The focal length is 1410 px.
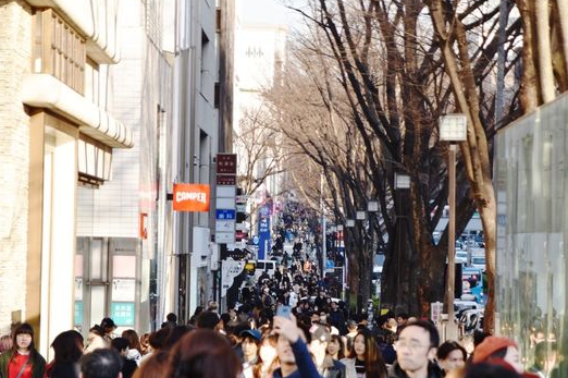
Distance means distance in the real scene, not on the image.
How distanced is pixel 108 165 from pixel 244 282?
176 ft

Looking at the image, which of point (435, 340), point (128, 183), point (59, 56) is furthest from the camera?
point (128, 183)

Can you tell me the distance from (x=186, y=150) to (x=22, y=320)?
23.7m

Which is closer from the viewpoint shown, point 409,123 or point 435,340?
point 435,340

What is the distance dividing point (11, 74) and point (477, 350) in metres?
9.78

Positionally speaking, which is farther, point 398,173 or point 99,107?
point 398,173

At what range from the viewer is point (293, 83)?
5533 cm

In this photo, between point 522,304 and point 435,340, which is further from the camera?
point 522,304

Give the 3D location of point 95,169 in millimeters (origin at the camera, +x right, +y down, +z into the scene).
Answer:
(-3296, -342, 24659)

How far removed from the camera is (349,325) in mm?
27569

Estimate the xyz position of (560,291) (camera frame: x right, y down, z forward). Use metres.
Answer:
(2.17, 0.80, 11.04)

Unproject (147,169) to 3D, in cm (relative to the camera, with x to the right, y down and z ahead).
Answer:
(-294, -42, 3039)

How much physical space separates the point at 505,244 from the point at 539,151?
2.95m

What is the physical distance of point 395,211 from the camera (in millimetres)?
35279

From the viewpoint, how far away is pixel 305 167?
255 feet

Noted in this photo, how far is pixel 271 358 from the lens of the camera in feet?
37.5

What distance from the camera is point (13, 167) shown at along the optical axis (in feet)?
55.4

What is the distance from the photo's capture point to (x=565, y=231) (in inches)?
427

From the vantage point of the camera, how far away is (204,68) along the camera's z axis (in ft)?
157

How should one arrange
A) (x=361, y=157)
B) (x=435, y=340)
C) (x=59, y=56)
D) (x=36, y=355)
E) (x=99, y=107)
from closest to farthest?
(x=435, y=340)
(x=36, y=355)
(x=59, y=56)
(x=99, y=107)
(x=361, y=157)

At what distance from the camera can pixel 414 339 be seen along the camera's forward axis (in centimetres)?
700

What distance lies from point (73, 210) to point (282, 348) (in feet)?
43.5

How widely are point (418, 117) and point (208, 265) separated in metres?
20.5
